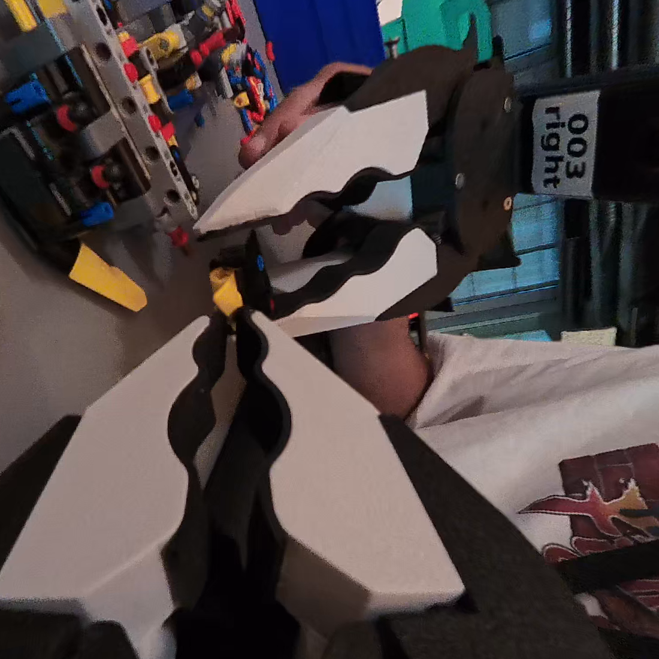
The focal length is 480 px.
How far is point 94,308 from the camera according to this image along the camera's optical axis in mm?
162

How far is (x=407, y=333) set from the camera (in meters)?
0.405

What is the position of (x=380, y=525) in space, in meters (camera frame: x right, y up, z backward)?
(0.007, -0.030, -0.075)

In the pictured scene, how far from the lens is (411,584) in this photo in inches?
2.60

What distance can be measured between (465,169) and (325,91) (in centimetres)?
6.7

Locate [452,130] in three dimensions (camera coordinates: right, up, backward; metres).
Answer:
(0.043, 0.074, -0.204)

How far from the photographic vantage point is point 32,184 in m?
0.119

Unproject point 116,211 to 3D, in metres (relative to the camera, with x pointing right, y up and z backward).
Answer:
(-0.069, 0.038, -0.149)

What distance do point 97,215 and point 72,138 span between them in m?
0.020

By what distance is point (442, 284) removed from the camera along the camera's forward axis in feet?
0.739

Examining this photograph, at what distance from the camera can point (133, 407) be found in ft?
0.300

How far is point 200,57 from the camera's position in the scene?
0.206 metres

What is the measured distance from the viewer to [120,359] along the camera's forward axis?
0.171 meters

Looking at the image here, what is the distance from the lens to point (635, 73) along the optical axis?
198mm
